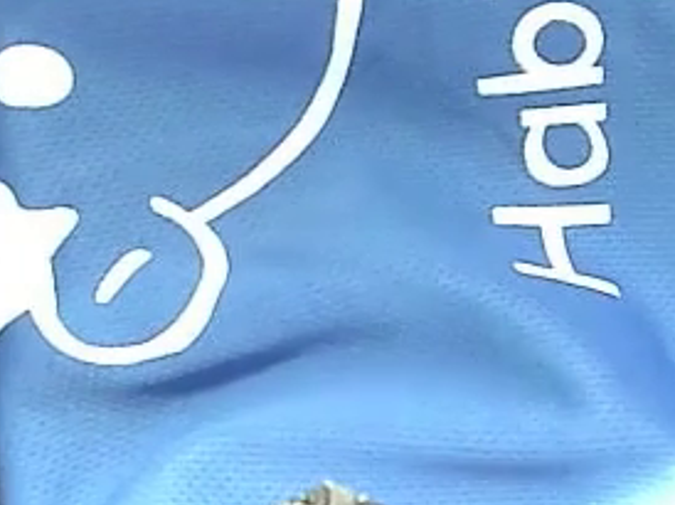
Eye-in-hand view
Say the depth of point <388, 444>. [inches] Number only. 6
Is point <67, 346> less than 10 in away from where the picture was taken? Yes.
What distance is point <124, 210> from the camera at, in inches? Number only. 7
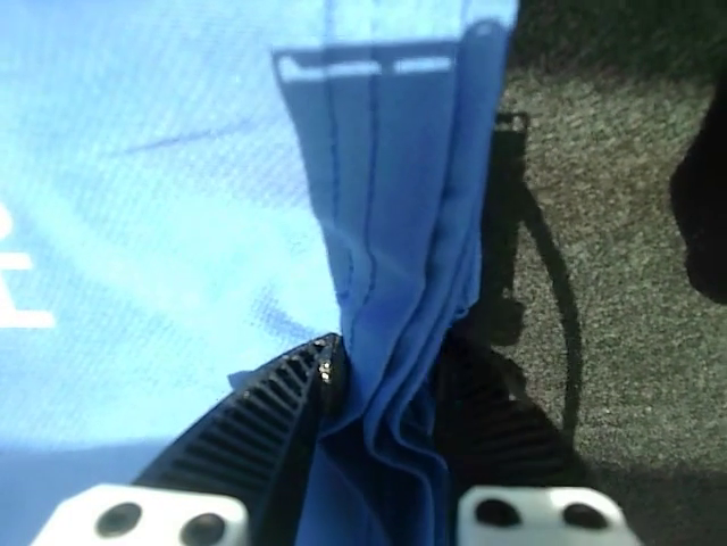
Say the depth of the blue shirt at pixel <172, 171>. [inches] Number only. 4
Is point <26, 162> less than 2 in away from where the picture was taken? No.
What distance is point <548, 316> from the camera at, in inches? Number only. 4
